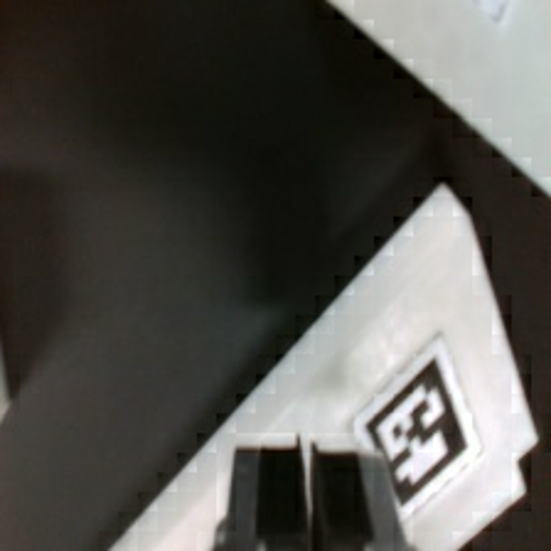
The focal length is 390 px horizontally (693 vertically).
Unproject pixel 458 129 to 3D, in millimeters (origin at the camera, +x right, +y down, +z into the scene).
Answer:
(43, -19, 93)

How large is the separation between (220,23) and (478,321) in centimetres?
7.0

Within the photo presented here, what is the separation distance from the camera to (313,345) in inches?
3.91

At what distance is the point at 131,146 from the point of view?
0.297 feet

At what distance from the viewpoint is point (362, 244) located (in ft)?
0.325

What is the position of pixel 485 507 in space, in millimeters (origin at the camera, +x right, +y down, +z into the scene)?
(57, 37, 107)

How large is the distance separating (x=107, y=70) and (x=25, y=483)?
7.5 cm

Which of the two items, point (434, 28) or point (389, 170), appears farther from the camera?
point (389, 170)

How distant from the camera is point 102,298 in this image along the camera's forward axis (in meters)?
0.100

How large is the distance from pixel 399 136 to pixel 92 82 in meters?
0.071

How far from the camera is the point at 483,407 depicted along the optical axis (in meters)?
0.098

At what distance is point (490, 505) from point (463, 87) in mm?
67

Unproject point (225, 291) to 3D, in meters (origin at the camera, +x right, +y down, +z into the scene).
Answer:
(-0.014, 0.003, 0.101)

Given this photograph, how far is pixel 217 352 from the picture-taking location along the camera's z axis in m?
0.105

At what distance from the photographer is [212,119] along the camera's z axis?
0.090 metres

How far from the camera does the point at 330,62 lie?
8.8cm

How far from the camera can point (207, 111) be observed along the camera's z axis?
8.9cm

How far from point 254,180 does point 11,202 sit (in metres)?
0.058

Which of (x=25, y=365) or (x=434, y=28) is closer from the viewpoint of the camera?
(x=434, y=28)
